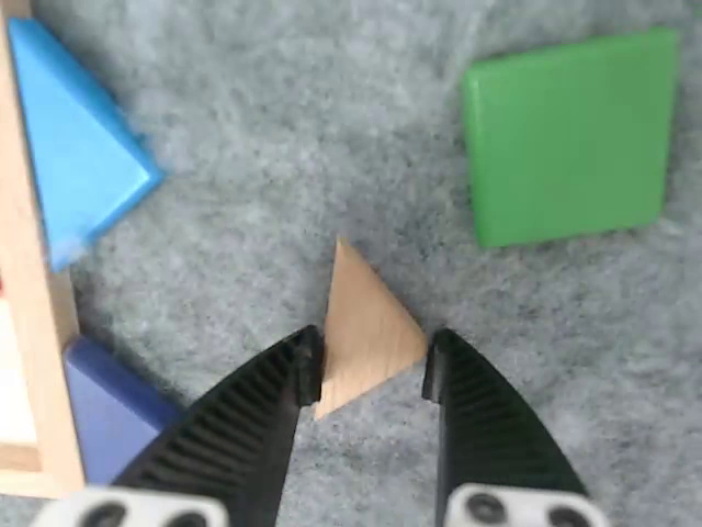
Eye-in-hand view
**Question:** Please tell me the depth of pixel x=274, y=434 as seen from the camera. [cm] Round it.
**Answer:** Looks like 9 cm.

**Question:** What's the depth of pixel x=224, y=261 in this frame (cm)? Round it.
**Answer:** About 11 cm.

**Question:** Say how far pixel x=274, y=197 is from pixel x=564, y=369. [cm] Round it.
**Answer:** That's roughly 8 cm.

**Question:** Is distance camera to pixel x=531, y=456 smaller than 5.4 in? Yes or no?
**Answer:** Yes

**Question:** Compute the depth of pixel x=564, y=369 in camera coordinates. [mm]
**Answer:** Looks like 118 mm.

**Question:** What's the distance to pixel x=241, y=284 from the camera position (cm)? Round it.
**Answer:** Approximately 11 cm.

